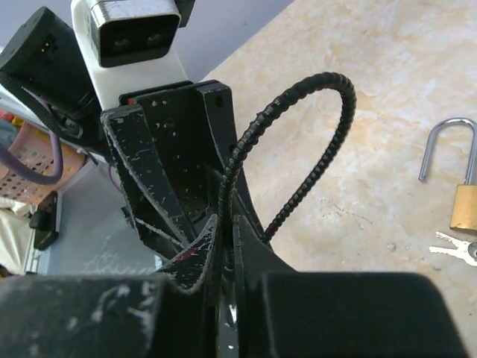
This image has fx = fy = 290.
Relative to the gripper, the brass padlock is on the right.
Straight-line range from the fingertips to the thin metal key: two hundred forty-seven millimetres.
Only counting the approach direction, the brass padlock is forward of the fingertip plane by sixty-seven millimetres.
